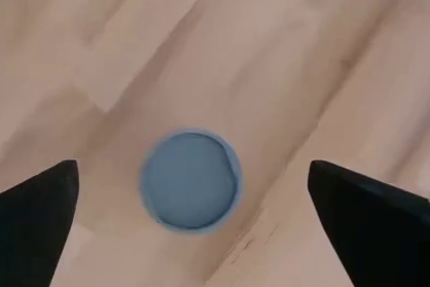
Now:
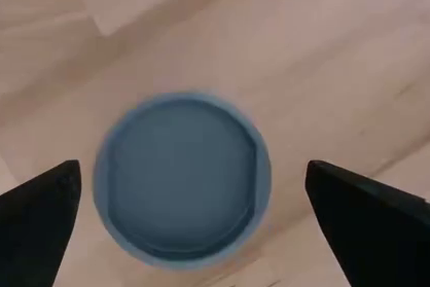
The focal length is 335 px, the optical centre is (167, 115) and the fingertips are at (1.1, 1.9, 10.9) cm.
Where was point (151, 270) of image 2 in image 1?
[199, 239]
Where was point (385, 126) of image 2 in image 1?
[300, 101]
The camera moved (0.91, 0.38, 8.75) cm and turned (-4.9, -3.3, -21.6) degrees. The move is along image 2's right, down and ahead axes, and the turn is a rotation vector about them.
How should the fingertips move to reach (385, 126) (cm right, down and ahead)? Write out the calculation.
Same point in image 1: (300, 101)
Lens distortion: small
Without the rotation = (300, 101) rotated by (4.9, 3.3, 21.6) degrees = (324, 127)
Disparity in x = 324 - 385 = -61 px
Pixels from centre = 324 - 167 = 157 px
Depth = (focal length * move right - pixels from centre * move ahead) / disparity = (335 * 0.91 - 157 * 8.75) / (-61) = (304.85 - 1373.75) / (-61) = -1068.9 / (-61) = 17.5 cm
Right of the camera: about 11.6 cm
Down from the camera: about 0.5 cm
Offset = (right, down, depth) - fingertips = (11.6, 0.5, 17.5) - (1.1, 1.9, 10.9) = (10.5, -1.4, 6.6) cm
Between the fingers? no
